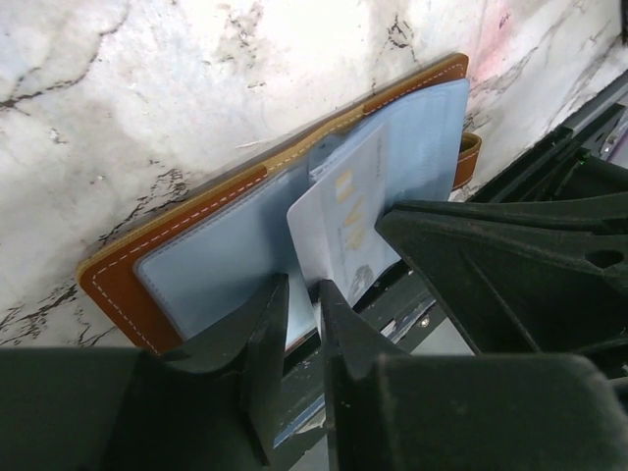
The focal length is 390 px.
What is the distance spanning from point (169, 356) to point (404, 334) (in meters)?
0.247

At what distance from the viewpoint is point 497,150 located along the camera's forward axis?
235 millimetres

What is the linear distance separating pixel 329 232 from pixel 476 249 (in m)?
0.057

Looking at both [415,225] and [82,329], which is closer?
[82,329]

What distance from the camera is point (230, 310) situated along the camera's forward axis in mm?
133

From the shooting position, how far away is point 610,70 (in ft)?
0.976

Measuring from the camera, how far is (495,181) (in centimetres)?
26.3

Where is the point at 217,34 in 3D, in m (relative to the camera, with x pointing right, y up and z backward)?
(-0.023, 0.049, -0.090)

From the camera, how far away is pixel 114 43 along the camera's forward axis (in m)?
0.078

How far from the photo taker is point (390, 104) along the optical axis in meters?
0.137

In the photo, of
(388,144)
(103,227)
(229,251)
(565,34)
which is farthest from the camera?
(565,34)

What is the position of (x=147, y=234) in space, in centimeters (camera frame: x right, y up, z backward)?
(-4.4, 0.2, -9.9)

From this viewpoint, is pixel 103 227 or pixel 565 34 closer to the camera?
pixel 103 227

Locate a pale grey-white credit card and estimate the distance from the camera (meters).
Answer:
(343,221), 0.145 meters

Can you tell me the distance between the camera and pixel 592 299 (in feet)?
0.417

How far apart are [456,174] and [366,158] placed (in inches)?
2.78

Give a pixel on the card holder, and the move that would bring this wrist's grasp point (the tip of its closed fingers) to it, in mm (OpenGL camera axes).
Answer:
(113, 284), offset (-46, 7, 51)

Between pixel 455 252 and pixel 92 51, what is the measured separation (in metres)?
0.132

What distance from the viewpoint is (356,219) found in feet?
0.499
